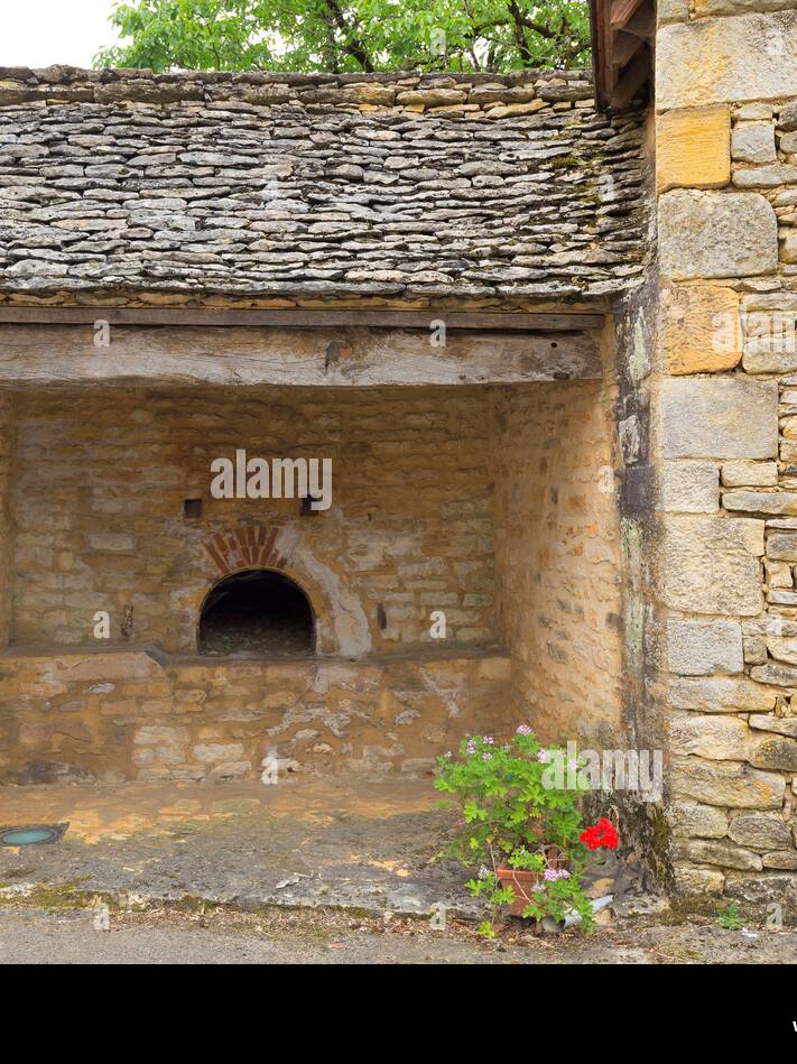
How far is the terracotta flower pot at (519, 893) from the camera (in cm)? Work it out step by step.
Endpoints: (516, 869), (516, 916)
Actual size: about 20.4 cm
Size in pixels = 916 - 869 = 47 px
Focal length: about 930 px
Distance = focal length * actual size / size in pixels = 930 * 20.4 / 47 = 403.7 cm
